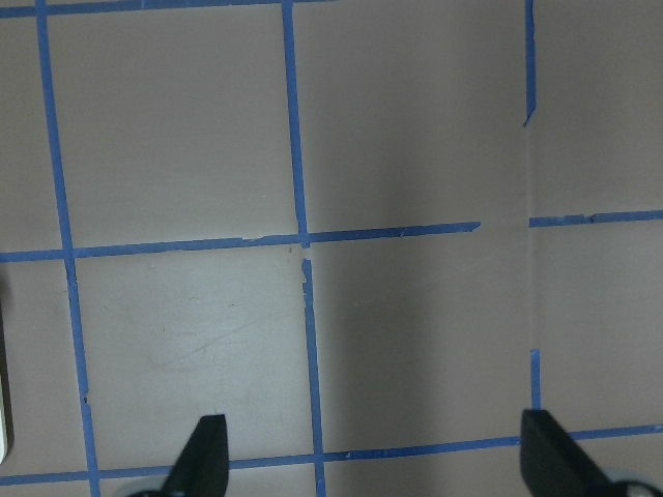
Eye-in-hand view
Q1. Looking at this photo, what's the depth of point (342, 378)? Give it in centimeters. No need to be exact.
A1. Approximately 51 cm.

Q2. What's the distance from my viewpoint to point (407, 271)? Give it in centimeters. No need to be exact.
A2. Approximately 50 cm.

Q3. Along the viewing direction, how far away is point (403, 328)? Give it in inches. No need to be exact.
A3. Approximately 20 in.

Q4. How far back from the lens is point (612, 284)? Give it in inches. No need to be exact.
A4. Approximately 20 in.

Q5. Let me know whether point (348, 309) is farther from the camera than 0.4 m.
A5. Yes.

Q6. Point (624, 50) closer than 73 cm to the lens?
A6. Yes.

